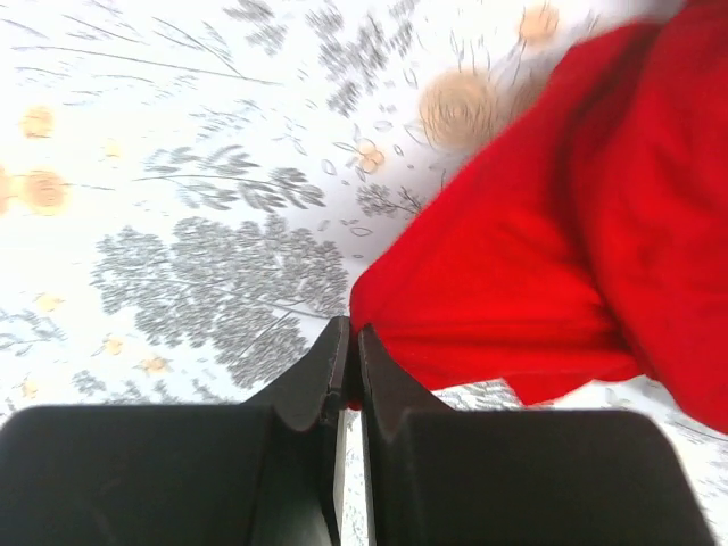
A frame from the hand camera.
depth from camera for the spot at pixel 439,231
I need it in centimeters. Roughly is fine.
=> It's 25 centimeters away.
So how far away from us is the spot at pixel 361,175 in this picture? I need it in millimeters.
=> It's 242 millimeters away.
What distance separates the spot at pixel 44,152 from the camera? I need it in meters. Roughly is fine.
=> 0.25 meters.
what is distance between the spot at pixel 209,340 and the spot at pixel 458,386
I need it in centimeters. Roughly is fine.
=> ~15 centimeters
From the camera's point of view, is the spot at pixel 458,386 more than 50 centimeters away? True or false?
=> false
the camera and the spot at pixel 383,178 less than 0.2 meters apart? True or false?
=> false
